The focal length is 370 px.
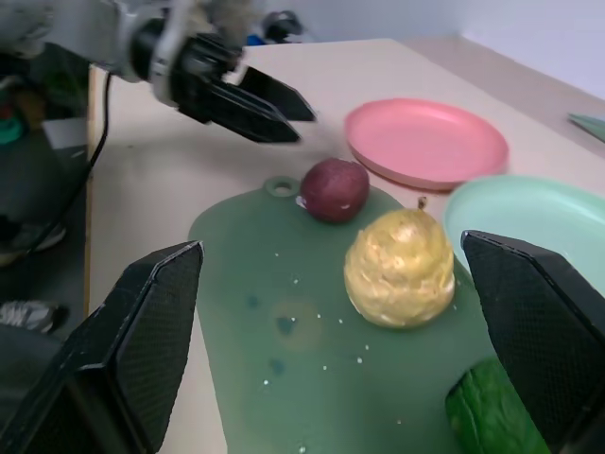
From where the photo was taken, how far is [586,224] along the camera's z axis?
35.0 cm

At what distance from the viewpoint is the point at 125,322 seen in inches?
2.39

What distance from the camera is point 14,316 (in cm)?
104.2

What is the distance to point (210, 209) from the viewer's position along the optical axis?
355 mm

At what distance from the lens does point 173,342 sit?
7.7 centimetres

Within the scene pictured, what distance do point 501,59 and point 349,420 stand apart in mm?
810

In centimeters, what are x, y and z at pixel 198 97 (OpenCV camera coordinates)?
(-6.8, -8.8, 25.4)

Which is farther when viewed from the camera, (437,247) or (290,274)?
(290,274)

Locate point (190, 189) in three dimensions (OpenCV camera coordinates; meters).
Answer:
(-0.109, -0.038, 0.378)

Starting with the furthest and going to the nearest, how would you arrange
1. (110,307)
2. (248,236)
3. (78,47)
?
1. (248,236)
2. (78,47)
3. (110,307)

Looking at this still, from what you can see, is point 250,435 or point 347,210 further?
point 347,210

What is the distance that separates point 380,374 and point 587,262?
0.22m

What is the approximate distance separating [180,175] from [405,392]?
0.976 ft

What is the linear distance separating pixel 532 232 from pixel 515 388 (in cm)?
32.1

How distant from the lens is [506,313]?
81 mm

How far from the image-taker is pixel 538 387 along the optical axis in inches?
2.79

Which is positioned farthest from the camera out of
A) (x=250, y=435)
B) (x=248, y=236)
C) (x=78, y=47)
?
(x=248, y=236)

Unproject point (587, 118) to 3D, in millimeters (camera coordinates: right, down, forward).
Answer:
(417, -156, 531)

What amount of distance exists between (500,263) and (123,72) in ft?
0.98

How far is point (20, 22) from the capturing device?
24.4 centimetres

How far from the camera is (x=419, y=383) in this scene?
0.24 metres

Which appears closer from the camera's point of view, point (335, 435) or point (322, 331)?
point (335, 435)

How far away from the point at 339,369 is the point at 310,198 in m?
0.14
